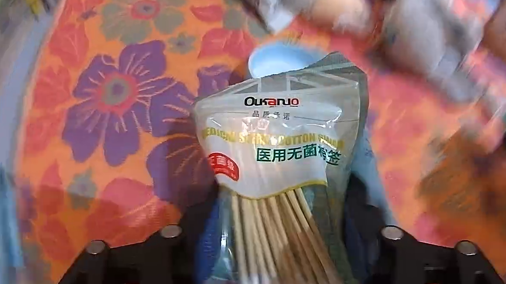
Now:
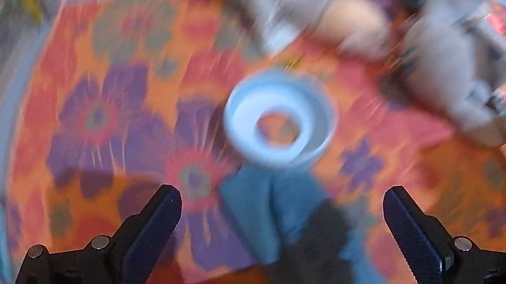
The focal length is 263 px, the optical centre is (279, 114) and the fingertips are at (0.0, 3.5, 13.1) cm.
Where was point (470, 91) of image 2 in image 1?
[442, 59]
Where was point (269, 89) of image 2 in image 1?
[281, 56]
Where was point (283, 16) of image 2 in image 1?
[281, 1]
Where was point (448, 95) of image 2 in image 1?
[425, 62]
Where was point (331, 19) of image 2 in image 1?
[324, 3]
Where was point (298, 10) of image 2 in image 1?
out of view
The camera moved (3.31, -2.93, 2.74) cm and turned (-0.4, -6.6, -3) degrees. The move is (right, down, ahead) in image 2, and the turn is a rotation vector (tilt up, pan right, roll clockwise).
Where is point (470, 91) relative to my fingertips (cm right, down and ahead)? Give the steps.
In image 1: (442, 59)
Lens distortion: too large to triangulate
Depth by eye ≈ 17.8 cm
Right of the camera ≈ 16.1 cm
Down from the camera ≈ -2.0 cm
From the fingertips = (right, down, depth) − fingertips = (16.1, -2.0, 17.8) − (0.0, 3.5, 13.1) = (16.1, -5.5, 4.7) cm
Between the fingers? no
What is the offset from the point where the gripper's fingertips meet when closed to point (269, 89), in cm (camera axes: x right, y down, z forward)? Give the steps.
In image 1: (281, 56)
Lens distortion: small
Without the rotation = (281, 56) rotated by (0.4, 6.6, 3) degrees = (315, 55)
Disparity in x = 315 − 269 = 46 px
Pixels from centre = 315 − 279 = 36 px
Depth = (focal length × move right − pixels from centre × move ahead) ÷ disparity = (263 × 3.31 − 36 × 2.74) ÷ 46 = (870.53 − 98.64) ÷ 46 = 771.89 ÷ 46 = 16.8 cm
Right of the camera = (x − centre x) × depth ÷ focal length = (269 − 279) × 16.8 ÷ 263 = -0.6 cm
Down from the camera = (y − centre y) × depth ÷ focal length = (89 − 114) × 16.8 ÷ 263 = -1.6 cm
From the fingertips = (right, down, depth) − fingertips = (-0.6, -1.6, 16.8) − (0.0, 3.5, 13.1) = (-0.6, -5.1, 3.7) cm
Between the fingers? no
